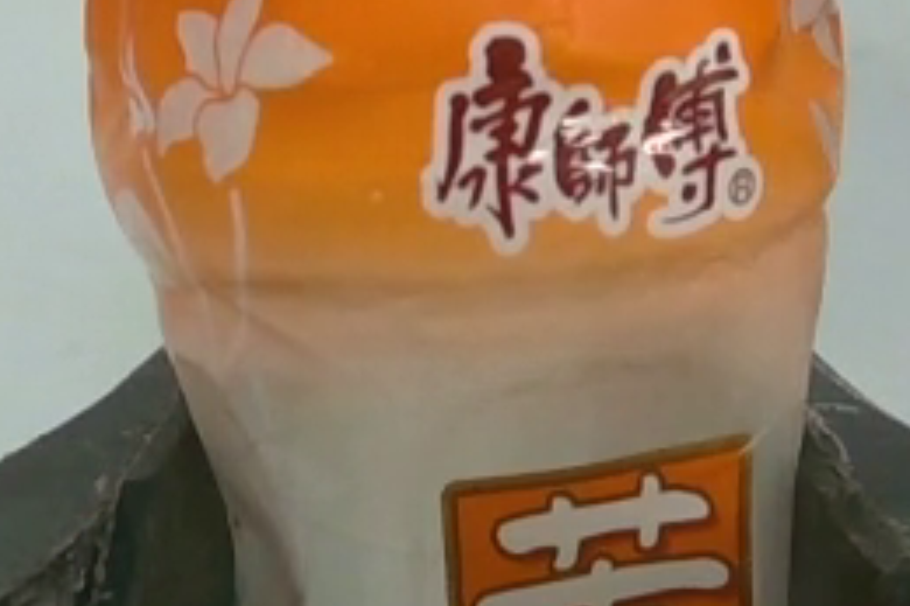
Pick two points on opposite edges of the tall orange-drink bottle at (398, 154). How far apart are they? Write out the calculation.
Actual size ≈ 5.1 cm
Endpoints: (99, 154), (834, 154)
Size in the image = 834 − 99 = 735 px
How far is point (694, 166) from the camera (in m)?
0.087
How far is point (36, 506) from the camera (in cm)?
8.9
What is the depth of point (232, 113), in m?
0.086
